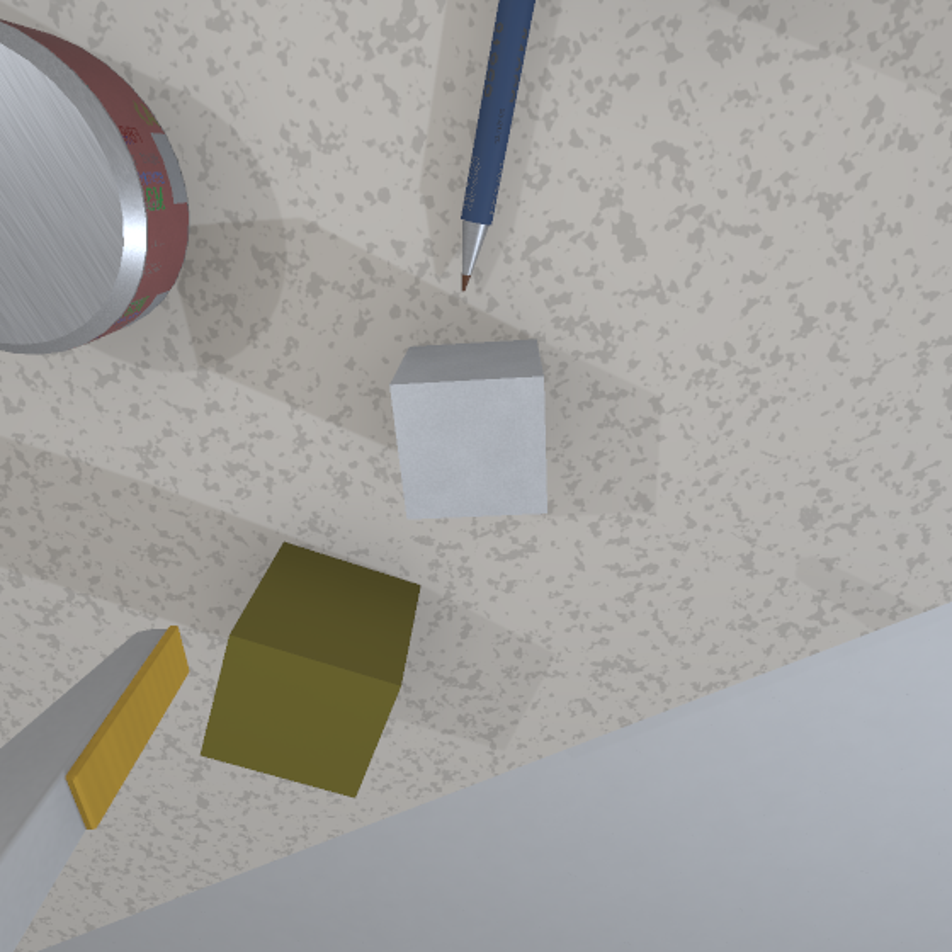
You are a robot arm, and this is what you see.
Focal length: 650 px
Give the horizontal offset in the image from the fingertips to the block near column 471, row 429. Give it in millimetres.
Left by 17 millimetres

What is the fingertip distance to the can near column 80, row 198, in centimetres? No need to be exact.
17 centimetres

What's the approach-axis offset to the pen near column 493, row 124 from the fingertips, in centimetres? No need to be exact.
14 centimetres

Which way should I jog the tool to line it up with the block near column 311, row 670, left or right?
Left

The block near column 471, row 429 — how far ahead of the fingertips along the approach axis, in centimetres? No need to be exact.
10 centimetres

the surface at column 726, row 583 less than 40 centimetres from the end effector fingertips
Yes

